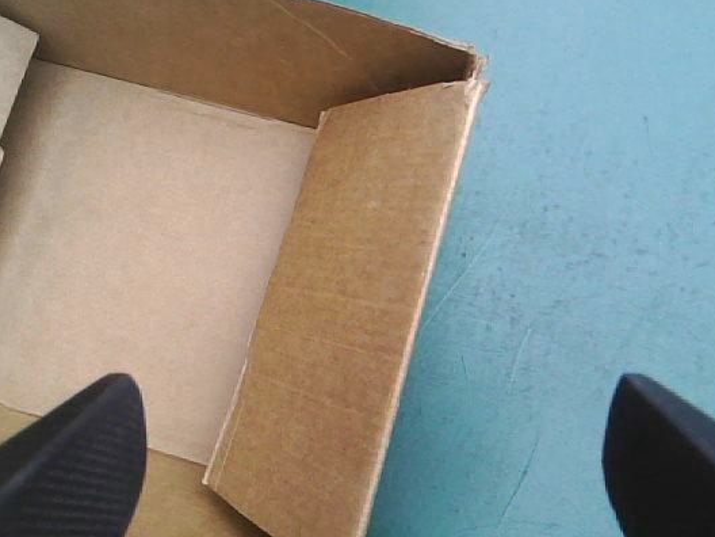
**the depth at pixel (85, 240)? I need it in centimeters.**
35.0 centimeters

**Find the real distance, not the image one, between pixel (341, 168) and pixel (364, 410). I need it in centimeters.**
11.3 centimeters

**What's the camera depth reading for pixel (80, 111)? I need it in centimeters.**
36.1 centimeters

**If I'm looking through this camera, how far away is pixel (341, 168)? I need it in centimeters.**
28.7 centimeters

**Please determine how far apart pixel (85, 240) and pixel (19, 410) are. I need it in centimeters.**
8.9 centimeters

